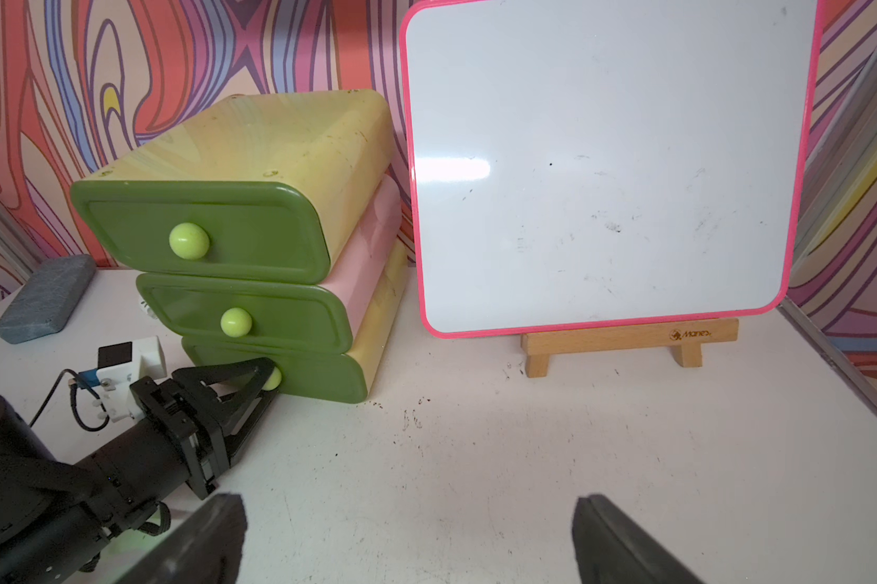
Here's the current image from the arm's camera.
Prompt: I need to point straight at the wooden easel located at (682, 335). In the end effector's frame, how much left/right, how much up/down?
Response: Move 250 mm right and 77 mm down.

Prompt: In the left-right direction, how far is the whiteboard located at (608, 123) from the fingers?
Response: 170 mm right or so.

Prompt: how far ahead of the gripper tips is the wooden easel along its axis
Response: That'd be 228 mm.

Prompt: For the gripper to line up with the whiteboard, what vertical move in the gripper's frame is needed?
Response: 89 mm up.

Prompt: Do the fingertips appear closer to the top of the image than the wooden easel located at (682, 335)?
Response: No.

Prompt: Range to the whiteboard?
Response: Roughly 312 mm from the viewpoint.

